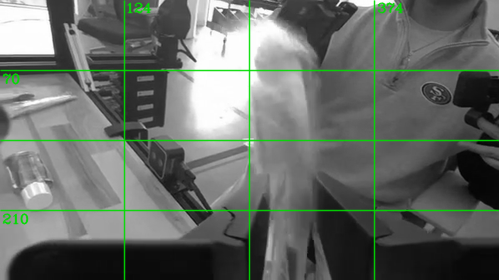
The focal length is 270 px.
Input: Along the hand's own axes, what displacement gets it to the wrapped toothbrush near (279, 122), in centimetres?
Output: left by 0.6, up by 2.6 and back by 0.5
